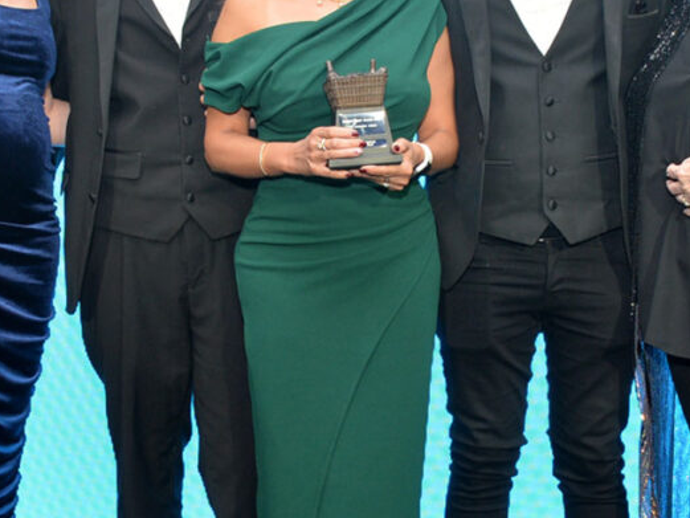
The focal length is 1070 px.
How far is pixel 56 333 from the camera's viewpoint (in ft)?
10.5

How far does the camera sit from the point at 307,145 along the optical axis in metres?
2.16

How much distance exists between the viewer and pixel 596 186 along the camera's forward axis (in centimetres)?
235

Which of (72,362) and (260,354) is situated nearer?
(260,354)

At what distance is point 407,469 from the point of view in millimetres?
2364

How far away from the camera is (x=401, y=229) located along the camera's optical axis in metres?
2.32

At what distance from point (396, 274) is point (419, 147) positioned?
0.28 m

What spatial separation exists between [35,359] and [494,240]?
107cm

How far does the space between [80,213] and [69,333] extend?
0.84m

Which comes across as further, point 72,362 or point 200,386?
point 72,362

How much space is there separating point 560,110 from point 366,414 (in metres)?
0.78

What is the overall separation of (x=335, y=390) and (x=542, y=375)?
3.42 ft

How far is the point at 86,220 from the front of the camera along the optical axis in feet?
8.04

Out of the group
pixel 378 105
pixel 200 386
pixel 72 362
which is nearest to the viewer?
pixel 378 105

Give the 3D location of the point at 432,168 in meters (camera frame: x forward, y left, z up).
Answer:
(2.32, -0.19, 0.20)

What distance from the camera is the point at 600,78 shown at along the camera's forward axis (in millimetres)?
2350

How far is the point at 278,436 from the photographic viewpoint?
2323 mm

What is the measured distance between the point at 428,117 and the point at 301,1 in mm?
384

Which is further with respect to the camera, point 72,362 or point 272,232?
point 72,362

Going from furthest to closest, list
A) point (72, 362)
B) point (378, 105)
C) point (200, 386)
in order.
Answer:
point (72, 362)
point (200, 386)
point (378, 105)

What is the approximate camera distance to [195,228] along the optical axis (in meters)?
2.44

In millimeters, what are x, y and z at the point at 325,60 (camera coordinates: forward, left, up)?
(2257, 42, 424)

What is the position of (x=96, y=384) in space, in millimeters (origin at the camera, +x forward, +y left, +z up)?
(3225, 745, -375)
